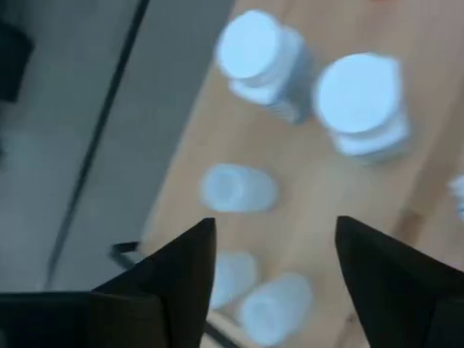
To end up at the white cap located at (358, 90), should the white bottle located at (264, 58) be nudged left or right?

right

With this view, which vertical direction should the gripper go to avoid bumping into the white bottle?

down

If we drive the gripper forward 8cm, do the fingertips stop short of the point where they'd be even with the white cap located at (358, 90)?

nope

